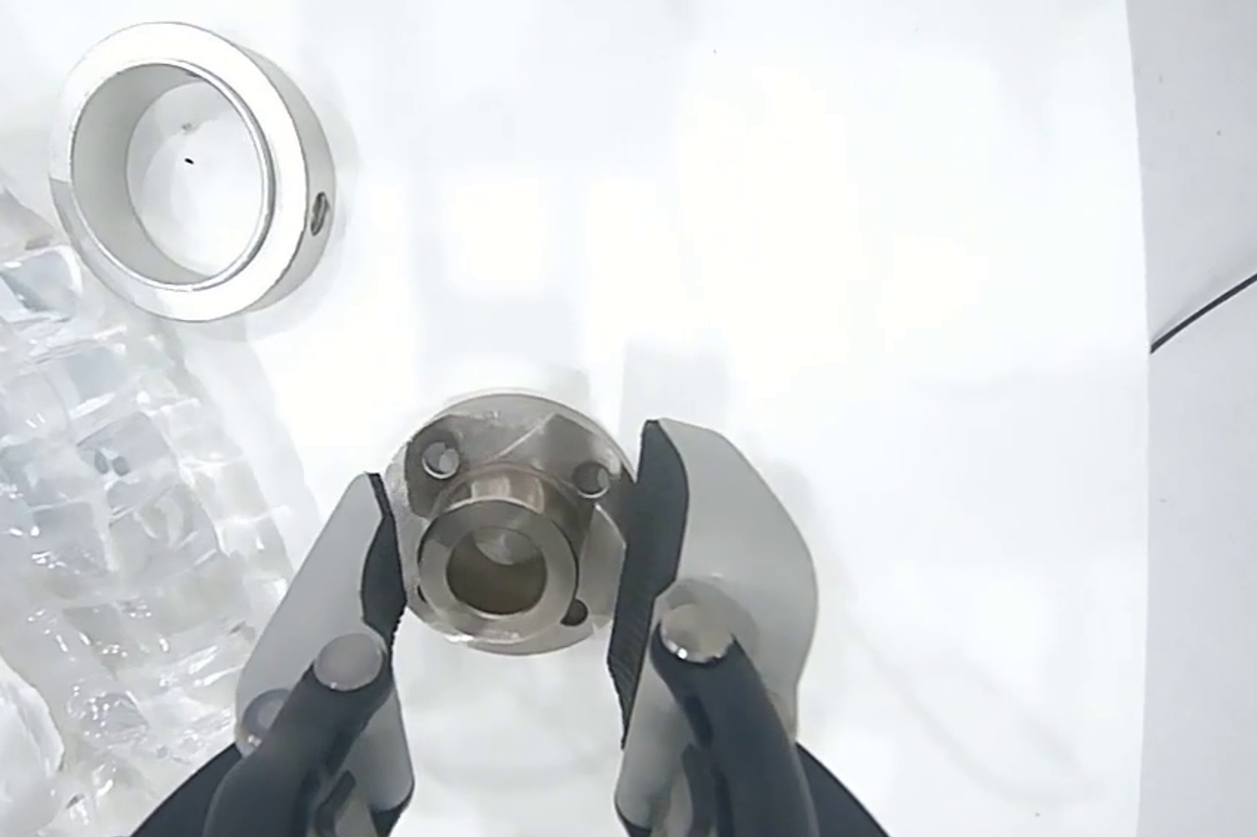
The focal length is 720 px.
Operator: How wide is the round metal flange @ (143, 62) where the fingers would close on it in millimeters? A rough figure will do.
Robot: 51 mm
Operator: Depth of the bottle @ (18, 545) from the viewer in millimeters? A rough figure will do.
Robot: 122 mm
